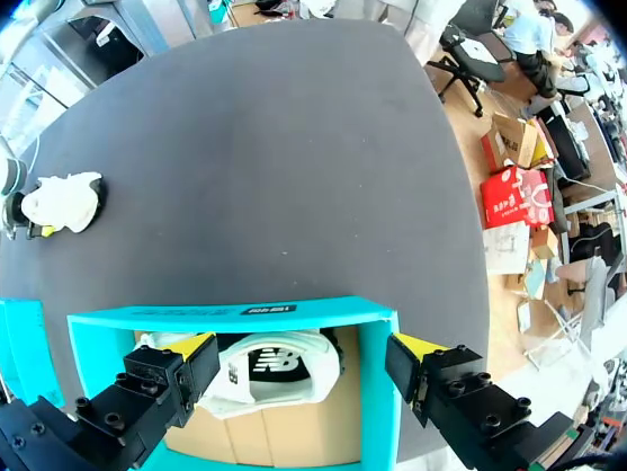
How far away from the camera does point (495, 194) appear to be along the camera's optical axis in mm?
1012

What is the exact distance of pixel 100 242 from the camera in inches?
12.33

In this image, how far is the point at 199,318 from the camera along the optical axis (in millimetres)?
198

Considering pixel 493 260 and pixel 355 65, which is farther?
pixel 493 260

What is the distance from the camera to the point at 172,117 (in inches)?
14.05

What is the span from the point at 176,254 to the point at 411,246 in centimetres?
34.8

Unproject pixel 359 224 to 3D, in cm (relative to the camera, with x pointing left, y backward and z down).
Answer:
(-6.4, -32.8, -1.5)

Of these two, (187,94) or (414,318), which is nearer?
(414,318)

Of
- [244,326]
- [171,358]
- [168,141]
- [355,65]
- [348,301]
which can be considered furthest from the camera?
[355,65]

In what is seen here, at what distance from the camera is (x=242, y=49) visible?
0.392m

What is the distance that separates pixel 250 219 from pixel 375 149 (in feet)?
0.717

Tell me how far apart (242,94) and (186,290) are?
348 millimetres

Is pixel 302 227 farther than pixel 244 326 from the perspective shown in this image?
Yes

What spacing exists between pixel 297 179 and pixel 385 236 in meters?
0.148

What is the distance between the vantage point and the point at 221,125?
353 millimetres

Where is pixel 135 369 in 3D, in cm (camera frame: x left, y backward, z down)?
(6.3, -5.7, 4.7)

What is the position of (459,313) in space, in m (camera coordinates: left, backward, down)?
(-0.232, -0.309, 0.119)

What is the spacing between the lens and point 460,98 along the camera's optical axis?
1.290 m

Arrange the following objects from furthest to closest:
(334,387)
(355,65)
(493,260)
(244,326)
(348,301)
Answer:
(493,260), (355,65), (334,387), (348,301), (244,326)

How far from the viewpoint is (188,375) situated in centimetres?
7.2

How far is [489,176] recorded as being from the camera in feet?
3.877

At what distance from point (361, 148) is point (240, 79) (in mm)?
272

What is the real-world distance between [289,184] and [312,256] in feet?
0.354
